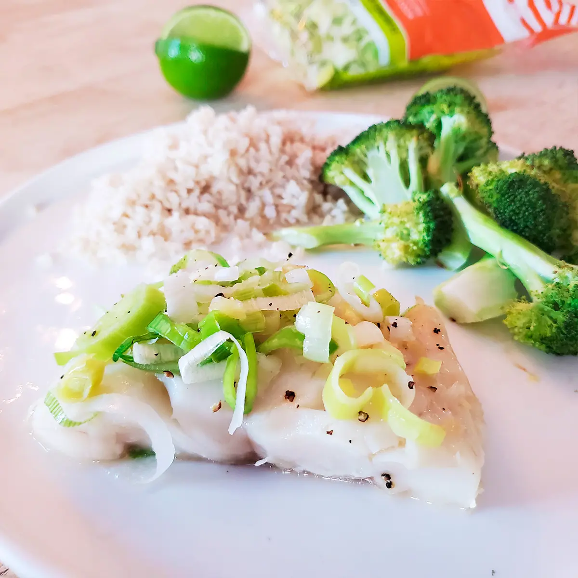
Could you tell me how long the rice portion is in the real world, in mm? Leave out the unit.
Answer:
104
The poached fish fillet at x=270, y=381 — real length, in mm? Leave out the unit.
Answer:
113
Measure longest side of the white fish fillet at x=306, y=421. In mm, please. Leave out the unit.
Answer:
120
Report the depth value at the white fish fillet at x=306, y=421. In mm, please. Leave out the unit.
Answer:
215
